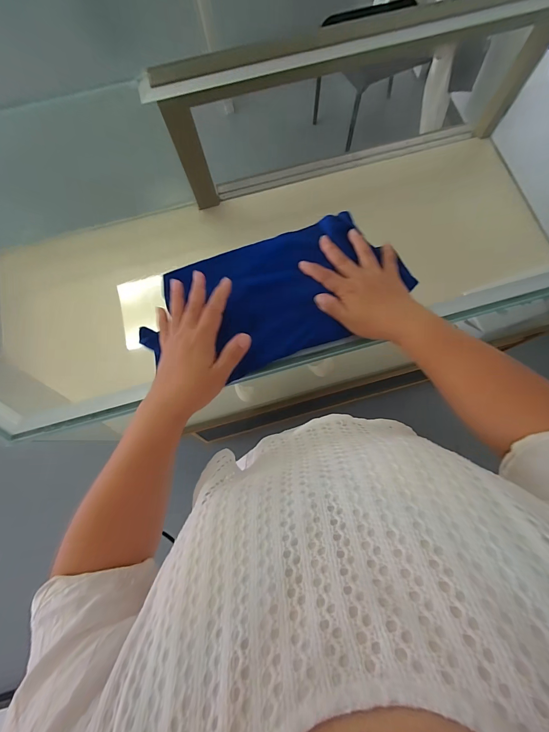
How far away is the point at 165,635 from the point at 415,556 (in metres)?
0.150

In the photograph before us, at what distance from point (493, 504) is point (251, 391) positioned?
113.4cm

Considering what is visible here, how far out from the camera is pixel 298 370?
51.84 inches

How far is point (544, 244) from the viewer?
70.6 cm

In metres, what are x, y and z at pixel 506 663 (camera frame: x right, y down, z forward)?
(0.098, 0.124, 0.135)

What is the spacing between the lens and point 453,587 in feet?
0.532

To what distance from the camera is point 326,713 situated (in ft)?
0.472

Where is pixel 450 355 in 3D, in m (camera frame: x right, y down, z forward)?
(0.175, -0.011, 0.310)

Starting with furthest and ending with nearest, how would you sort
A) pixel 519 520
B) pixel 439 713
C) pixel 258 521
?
pixel 258 521
pixel 519 520
pixel 439 713

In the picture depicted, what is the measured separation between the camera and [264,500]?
0.247 metres

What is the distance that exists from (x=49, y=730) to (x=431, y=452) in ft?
0.897

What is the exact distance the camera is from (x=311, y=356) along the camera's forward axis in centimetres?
39.2

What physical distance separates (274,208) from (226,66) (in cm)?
31.6

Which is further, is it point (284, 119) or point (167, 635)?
point (284, 119)

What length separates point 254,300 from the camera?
0.394 meters

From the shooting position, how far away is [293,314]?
1.285 feet

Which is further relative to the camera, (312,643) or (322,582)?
(322,582)

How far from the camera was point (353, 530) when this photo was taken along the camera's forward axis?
0.206m

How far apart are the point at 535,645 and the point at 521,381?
8.65 inches

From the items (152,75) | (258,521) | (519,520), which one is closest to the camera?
(519,520)

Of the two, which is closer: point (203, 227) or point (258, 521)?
point (258, 521)

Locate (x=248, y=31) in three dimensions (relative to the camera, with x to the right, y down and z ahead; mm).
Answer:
(-127, -1679, 1558)

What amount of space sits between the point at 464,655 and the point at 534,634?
0.032 m
